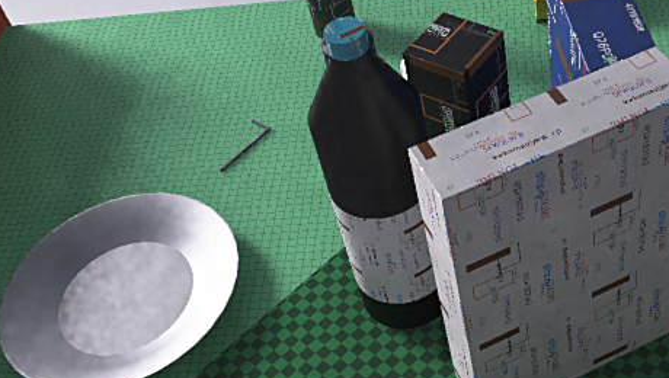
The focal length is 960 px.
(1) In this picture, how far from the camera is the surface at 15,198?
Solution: Approx. 109.4 cm
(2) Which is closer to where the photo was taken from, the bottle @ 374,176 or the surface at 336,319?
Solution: The bottle @ 374,176
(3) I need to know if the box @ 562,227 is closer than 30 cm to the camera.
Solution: Nope
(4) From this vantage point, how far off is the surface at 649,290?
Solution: Approx. 74.9 cm
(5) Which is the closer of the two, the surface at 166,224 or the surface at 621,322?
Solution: The surface at 621,322
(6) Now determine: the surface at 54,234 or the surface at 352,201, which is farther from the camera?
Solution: The surface at 54,234
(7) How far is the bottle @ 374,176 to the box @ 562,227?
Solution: Approx. 15.0 cm
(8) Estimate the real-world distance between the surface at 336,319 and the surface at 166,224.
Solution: Approx. 22.2 cm
